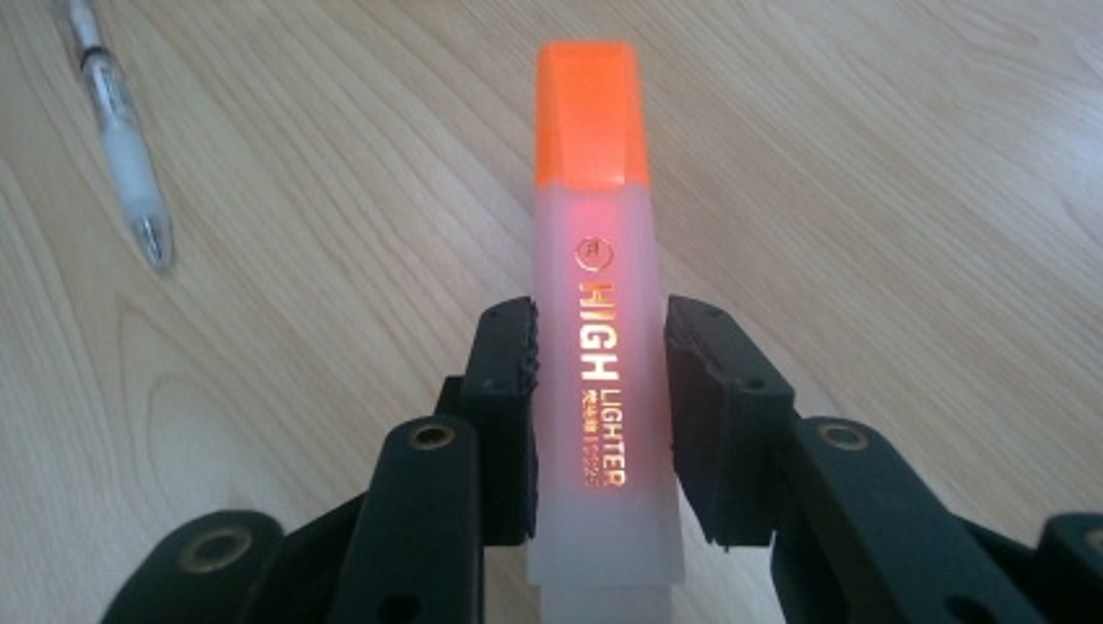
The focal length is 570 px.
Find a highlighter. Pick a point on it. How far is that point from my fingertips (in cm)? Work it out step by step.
Where the fingertips would meet: pixel (595, 344), depth ≈ 11.2 cm
Highlighter: pixel (607, 565), depth ≈ 7.8 cm
Ahead = object depth - fingertip depth = 7.8 - 11.2 = -3.4 cm
Right of the fingertips ≈ -0.1 cm
Down from the fingertips ≈ 2.9 cm
Distance = √(ahead² + right² + down²) = √((-3.4)² + (-0.1)² + 2.9²) = 4.5 cm
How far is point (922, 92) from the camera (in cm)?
18.6
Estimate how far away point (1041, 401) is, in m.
0.143
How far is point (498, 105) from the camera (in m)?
0.190
